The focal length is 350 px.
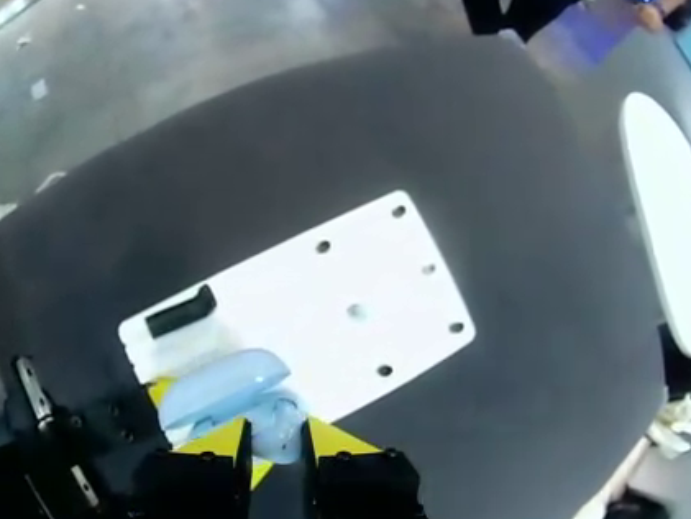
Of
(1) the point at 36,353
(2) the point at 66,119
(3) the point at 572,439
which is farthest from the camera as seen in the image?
(2) the point at 66,119

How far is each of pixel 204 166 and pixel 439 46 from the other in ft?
1.13

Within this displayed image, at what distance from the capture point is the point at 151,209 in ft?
0.95

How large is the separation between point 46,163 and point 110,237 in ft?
3.95

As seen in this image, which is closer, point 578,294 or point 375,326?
point 375,326

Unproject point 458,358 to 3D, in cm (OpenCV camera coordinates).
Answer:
(11.0, 9.1, 31.0)

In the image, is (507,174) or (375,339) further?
(507,174)

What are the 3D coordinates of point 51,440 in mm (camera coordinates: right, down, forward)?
(-122, 75, 92)

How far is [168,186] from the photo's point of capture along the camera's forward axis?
29.7cm

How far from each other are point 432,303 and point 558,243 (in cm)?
19.6

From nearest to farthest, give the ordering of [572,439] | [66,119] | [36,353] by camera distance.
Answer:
[36,353], [572,439], [66,119]

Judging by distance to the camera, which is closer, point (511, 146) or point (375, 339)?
point (375, 339)

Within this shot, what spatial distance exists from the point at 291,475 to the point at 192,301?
0.17 m

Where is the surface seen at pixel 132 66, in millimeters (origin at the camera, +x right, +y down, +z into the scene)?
(-844, -854, 1099)

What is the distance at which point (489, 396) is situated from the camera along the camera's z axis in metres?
0.31

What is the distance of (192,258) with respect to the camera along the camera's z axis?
286mm

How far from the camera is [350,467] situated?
8.2cm

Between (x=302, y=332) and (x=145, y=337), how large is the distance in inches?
5.47

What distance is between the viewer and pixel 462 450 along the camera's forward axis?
11.53 inches

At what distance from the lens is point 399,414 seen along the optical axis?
289mm

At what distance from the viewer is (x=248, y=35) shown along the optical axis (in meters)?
1.21

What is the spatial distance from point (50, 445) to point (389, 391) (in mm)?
263

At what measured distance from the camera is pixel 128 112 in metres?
1.05
